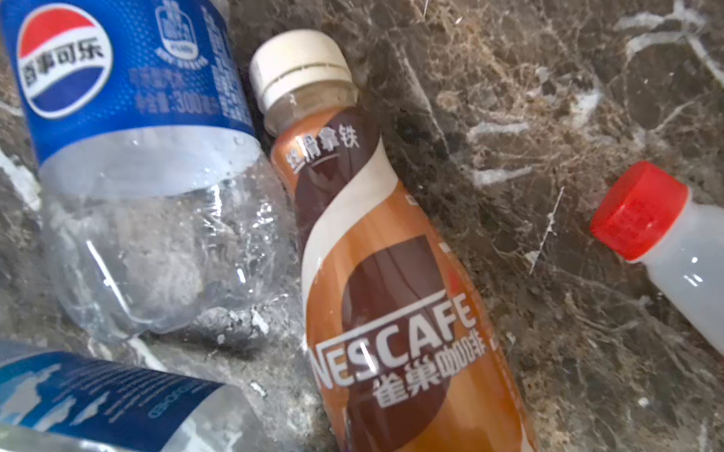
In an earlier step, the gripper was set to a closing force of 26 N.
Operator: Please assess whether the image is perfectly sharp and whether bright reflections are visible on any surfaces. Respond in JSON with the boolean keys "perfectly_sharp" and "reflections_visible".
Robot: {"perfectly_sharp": false, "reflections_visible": true}
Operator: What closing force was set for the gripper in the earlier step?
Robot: The gripper's closing force was set to 26 N.
Operator: How far would I have to move to get from point x=147, y=115 to the blue label at x=123, y=79 in a straight line (centimetres)? Digits only.
Robot: 1.0
Operator: What's the distance from my viewpoint to the cream cap at x=301, y=64 (centimetres)? Digits only.
Robot: 13.2
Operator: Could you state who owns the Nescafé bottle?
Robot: The photo cannot show its owner.
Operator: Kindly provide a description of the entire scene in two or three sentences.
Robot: Four plastic bottles lie on a brown, marble-patterned surface with pale veins. A Nescafé bottle with an orange and brown wrapper is near the centre, with a Pepsi bottle and another blue-labelled clear bottle to its left. A translucent whitish bottle with a red cap extends into view from the right.
